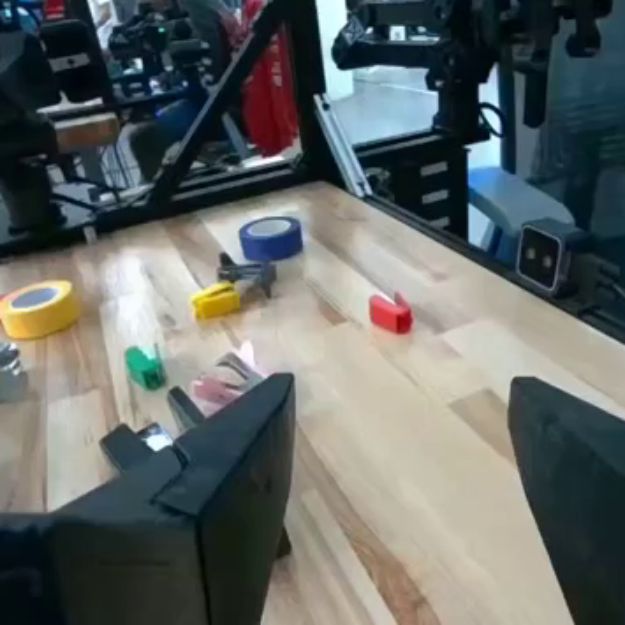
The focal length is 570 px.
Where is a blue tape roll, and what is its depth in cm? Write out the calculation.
Location: (272, 235)
Edges: (242, 243), (301, 234)
Apparent span = √((301 - 242)² + (243 - 234)²) = 60 px
Physical span ≈ 6.0 cm
Depth = focal length × physical span / apparent span = 570 × 6.0 / 60 = 57.0 cm
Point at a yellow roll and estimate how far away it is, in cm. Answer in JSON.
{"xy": [41, 308], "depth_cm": 47.4}
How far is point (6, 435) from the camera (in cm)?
36.7
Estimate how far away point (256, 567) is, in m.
0.079
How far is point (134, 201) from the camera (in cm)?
71.3
